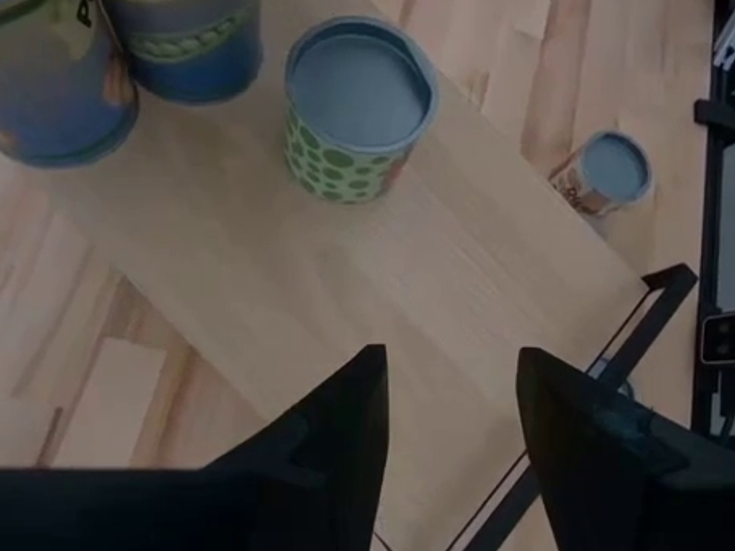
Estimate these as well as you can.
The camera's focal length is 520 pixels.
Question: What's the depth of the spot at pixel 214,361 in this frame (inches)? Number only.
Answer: 9.4

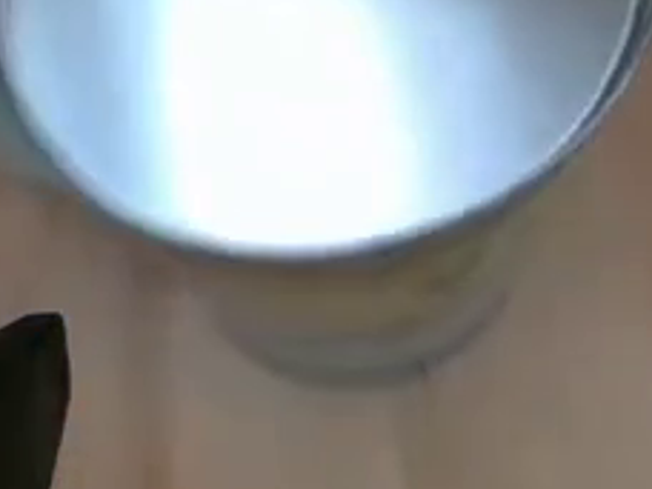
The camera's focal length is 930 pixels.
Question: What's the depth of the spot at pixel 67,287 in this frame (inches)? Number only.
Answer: 7.0

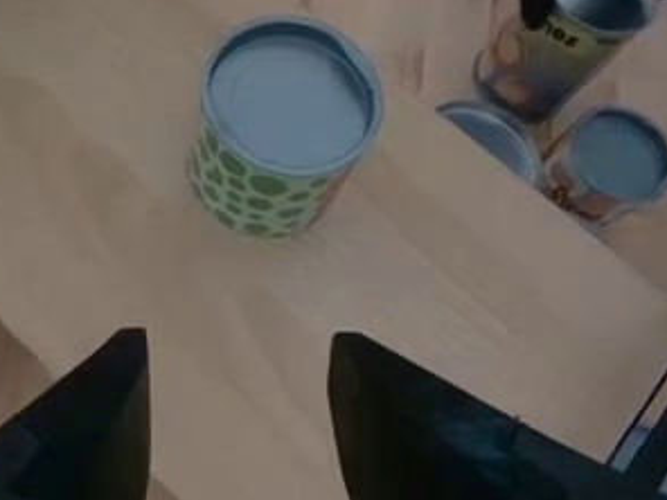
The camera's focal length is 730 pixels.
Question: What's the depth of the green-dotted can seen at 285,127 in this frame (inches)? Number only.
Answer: 9.9

